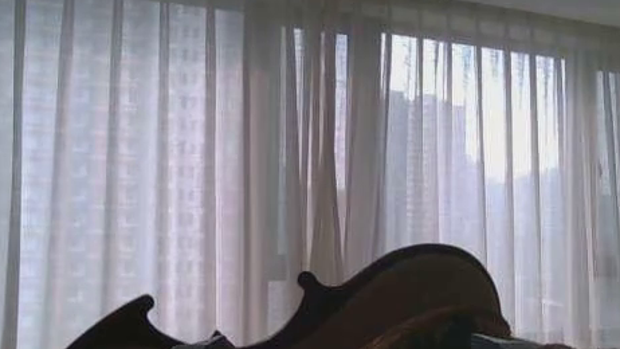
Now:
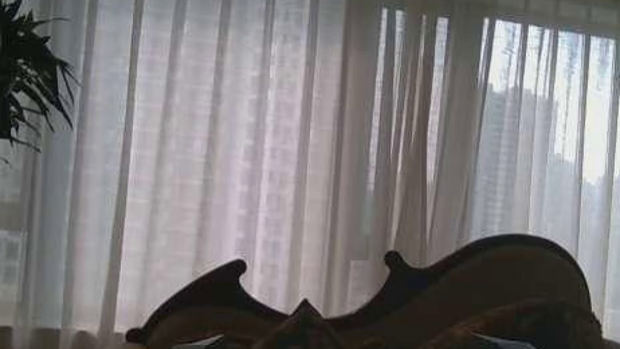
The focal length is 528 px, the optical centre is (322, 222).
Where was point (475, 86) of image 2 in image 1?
[378, 100]
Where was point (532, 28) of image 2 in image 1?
[426, 42]
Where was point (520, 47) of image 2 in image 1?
[417, 60]
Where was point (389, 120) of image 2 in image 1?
[296, 138]
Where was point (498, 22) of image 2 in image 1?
[394, 37]
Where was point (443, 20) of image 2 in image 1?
[342, 37]
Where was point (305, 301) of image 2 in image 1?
[217, 333]
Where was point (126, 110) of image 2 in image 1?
[13, 143]
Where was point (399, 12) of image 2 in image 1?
[297, 30]
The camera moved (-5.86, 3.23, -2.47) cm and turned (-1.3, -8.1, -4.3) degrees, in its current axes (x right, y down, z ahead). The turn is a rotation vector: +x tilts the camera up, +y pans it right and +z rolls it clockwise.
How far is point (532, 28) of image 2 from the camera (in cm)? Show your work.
Match in image 1: (426, 42)
Lens distortion: small
Without the rotation = (426, 42) rotated by (1.3, 8.1, 4.3) degrees = (522, 32)
Shift in x = 522 − 532 = -10 px
Pixels from centre = 522 − 322 = 200 px
Depth = (focal length × move right − pixels from centre × move ahead) ÷ shift = (528 × (-5.86) − 200 × (-2.47)) ÷ (-10) = (-3094.08 − (-494)) ÷ (-10) = -2600.08 ÷ (-10) = 260.0 cm
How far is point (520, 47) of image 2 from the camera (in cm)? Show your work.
Match in image 1: (417, 60)
Lens distortion: small
Without the rotation = (417, 60) rotated by (1.3, 8.1, 4.3) degrees = (511, 51)
Shift in x = 511 − 520 = -9 px, too small to triangulate
Estimated depth ≈ 259.8 cm
